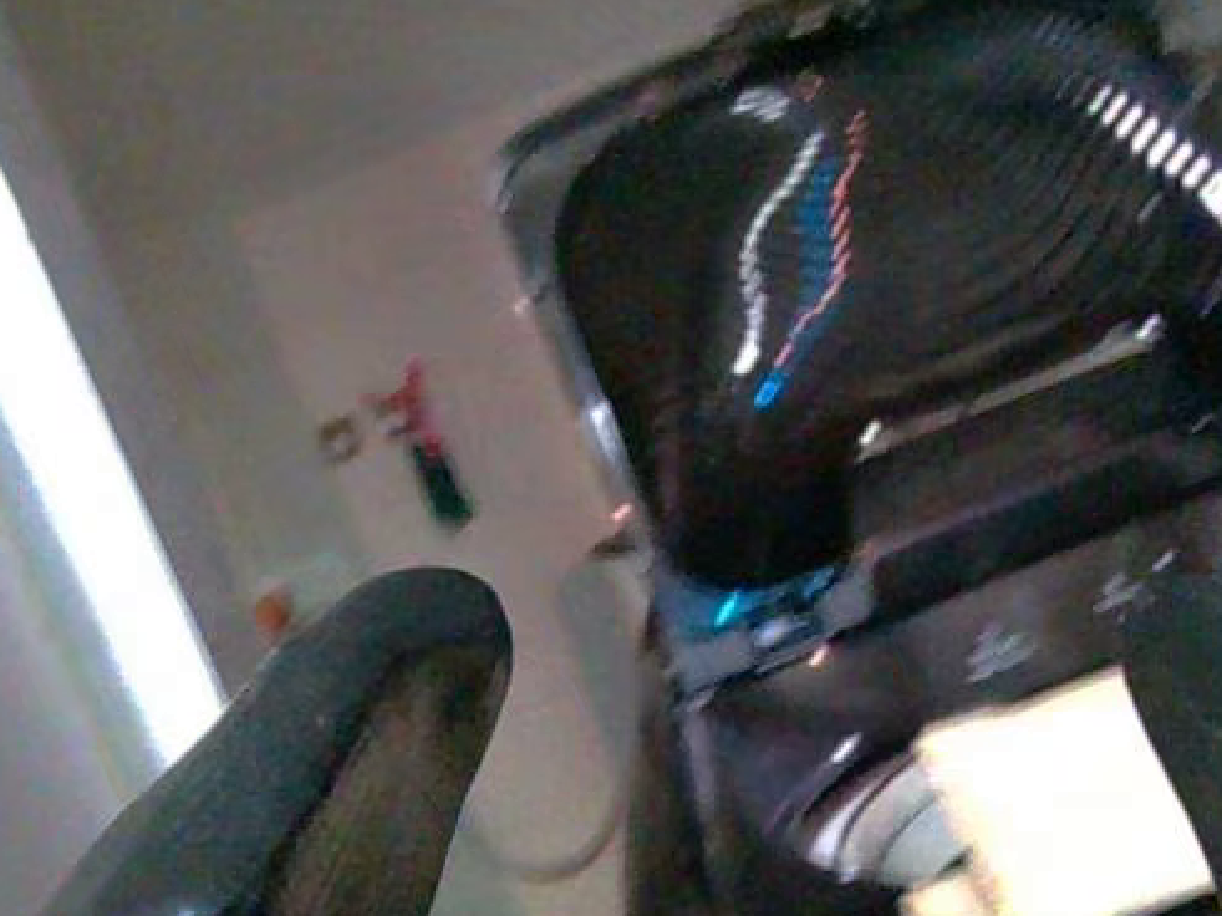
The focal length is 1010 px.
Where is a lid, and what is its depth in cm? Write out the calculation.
Location: (859, 215)
Edge pixels: (582, 399), (1189, 99)
Span in pixels = sqrt((1189 - 582)**2 + (399 - 99)**2) = 677 px
Real span ~ 46.9 cm
Depth = focal length * real span / span in pixels = 1010 * 46.9 / 677 = 70.0 cm
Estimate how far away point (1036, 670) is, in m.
0.663
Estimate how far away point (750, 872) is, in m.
0.372
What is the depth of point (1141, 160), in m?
0.667
